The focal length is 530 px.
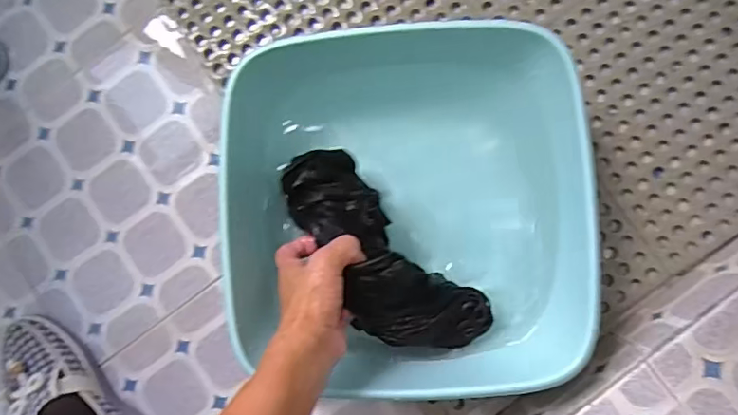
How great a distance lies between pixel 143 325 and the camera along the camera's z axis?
606 millimetres

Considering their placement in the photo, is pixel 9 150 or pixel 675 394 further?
pixel 9 150

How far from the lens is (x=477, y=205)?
0.55 meters

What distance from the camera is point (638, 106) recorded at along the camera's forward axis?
0.56 meters

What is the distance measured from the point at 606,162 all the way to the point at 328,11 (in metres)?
0.35

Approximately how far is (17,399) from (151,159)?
287 mm

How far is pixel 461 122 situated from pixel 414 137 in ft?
0.17

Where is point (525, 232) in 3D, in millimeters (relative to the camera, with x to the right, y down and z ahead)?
(160, 25, 536)

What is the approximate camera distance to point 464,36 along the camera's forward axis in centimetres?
51.9

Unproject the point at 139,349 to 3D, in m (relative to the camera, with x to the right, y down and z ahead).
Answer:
(-0.260, 0.161, 0.605)

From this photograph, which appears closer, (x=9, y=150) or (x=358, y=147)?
(x=358, y=147)

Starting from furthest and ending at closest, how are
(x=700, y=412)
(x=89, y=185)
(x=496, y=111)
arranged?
(x=89, y=185) → (x=496, y=111) → (x=700, y=412)

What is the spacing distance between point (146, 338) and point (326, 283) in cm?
30.3

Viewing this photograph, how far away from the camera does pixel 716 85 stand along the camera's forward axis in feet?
1.79

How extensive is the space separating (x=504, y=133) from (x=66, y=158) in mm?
511

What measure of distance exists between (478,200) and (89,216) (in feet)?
1.48

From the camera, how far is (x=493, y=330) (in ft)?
1.67

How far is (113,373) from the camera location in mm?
609

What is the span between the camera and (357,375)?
479 mm

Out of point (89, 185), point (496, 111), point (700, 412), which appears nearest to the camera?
point (700, 412)

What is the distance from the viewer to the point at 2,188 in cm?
65.1

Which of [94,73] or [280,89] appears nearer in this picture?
[280,89]

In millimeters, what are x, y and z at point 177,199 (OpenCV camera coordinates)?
(-221, -9, 617)
